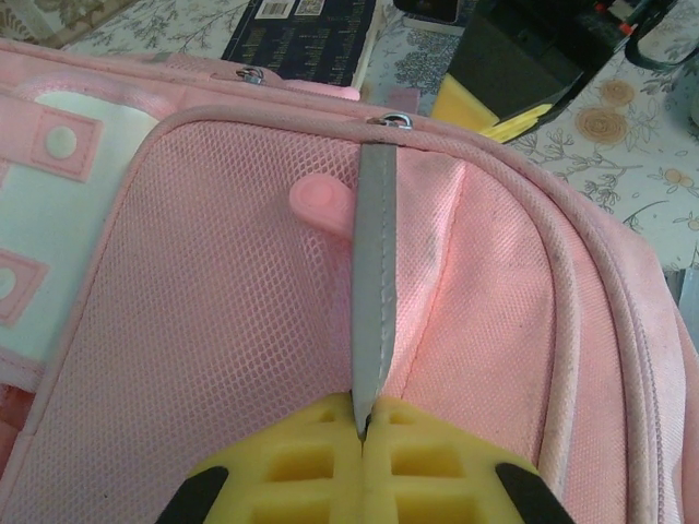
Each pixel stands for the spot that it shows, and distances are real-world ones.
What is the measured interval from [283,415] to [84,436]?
0.060 meters

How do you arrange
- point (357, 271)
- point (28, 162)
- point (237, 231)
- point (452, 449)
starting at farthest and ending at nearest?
point (28, 162) > point (237, 231) > point (357, 271) > point (452, 449)

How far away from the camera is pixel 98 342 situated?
0.418ft

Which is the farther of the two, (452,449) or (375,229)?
(375,229)

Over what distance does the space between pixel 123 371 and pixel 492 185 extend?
121mm

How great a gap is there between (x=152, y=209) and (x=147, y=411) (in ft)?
0.201

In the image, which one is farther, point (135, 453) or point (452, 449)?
point (135, 453)

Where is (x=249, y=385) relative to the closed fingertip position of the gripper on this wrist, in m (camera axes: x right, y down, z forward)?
(-0.030, -0.001, 0.021)

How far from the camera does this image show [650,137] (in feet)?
1.079

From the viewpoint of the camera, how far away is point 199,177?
136 millimetres

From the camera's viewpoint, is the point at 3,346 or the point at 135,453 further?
the point at 3,346

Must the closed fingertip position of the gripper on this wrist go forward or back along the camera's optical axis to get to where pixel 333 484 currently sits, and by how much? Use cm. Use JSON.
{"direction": "back", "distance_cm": 3.4}

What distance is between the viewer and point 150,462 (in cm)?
11.3

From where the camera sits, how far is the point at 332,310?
4.50 inches

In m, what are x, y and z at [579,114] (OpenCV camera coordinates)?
(0.183, -0.121, 0.342)

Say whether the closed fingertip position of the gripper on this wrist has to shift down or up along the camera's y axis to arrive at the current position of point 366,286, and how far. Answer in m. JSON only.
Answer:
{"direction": "up", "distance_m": 0.029}

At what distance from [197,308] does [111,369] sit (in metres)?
0.031

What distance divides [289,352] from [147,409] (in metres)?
0.043

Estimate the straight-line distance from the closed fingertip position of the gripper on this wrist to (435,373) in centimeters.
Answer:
2.9

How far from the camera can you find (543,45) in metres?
0.197

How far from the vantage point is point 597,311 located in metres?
0.122

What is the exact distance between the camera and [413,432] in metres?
0.073

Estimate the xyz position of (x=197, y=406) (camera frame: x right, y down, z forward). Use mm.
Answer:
(-42, 39, 115)

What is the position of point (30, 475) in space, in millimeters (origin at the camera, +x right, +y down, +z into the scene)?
(-91, 60, 119)

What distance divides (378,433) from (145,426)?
77 millimetres

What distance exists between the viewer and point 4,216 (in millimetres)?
151

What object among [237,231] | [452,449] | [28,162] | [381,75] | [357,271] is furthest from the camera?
[381,75]
